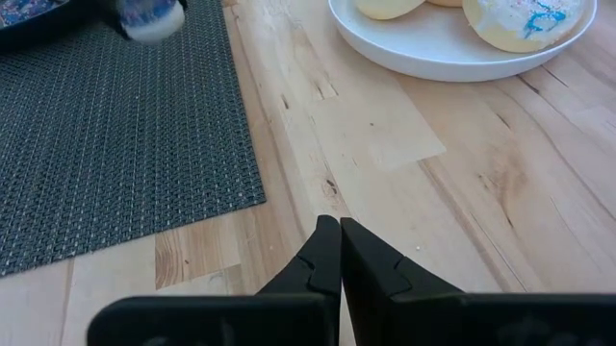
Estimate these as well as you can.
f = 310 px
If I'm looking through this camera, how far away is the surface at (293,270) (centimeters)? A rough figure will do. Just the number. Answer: 7
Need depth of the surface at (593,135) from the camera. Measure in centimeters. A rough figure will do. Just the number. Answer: 18
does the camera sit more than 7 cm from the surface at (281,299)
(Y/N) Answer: N
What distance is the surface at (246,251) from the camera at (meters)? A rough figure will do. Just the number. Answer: 0.16
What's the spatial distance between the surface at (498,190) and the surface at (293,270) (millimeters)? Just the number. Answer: 145
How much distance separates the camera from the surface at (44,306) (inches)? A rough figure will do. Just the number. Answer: 6
